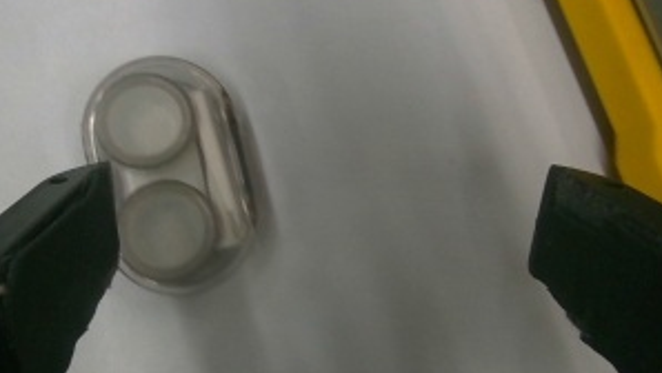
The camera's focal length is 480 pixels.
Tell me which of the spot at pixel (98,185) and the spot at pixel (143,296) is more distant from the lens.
The spot at pixel (143,296).
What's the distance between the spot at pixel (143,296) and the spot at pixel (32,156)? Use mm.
52 millimetres.
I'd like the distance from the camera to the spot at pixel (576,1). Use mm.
166 millimetres.
